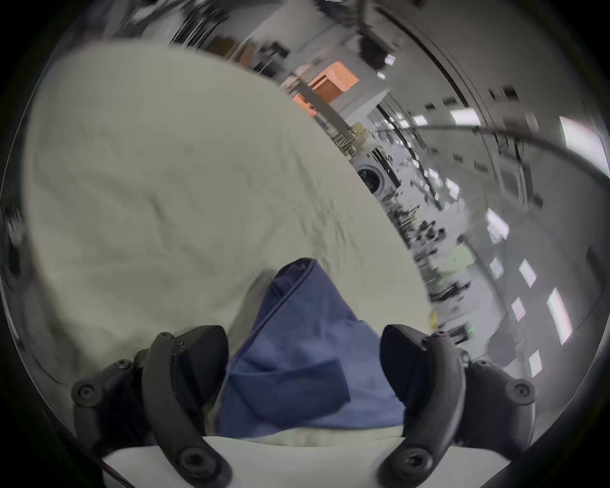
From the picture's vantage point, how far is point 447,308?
143.85 inches

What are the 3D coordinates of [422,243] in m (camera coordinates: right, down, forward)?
(3.516, -0.041, 4.707)

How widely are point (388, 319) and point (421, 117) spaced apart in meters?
8.383

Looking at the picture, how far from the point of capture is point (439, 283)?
14.402 feet

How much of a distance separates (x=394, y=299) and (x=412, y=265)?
2.470 ft

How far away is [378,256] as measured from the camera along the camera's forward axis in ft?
1.455

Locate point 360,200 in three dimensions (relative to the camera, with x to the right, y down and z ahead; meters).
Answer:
(0.181, -0.145, 0.561)

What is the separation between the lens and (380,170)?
1960 millimetres

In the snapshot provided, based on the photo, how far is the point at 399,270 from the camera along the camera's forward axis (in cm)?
60.3

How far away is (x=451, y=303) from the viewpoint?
352.2cm

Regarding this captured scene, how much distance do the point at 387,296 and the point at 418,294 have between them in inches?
23.51

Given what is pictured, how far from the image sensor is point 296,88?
1.492 m

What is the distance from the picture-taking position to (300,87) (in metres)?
1.459

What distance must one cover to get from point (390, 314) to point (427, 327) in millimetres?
600

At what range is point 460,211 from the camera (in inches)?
213.36

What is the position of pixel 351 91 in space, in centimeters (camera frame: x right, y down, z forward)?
(164.6, -544.9, 477.2)
